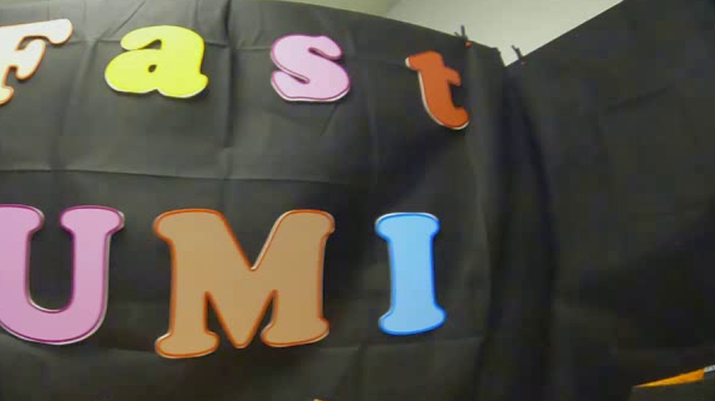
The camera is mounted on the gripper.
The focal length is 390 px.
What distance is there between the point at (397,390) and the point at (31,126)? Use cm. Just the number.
99.7
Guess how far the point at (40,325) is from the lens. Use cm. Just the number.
48.0
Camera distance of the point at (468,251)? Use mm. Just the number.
825
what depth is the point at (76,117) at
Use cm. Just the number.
61.3
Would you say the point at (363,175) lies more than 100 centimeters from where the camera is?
No
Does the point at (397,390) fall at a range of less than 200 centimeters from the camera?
Yes
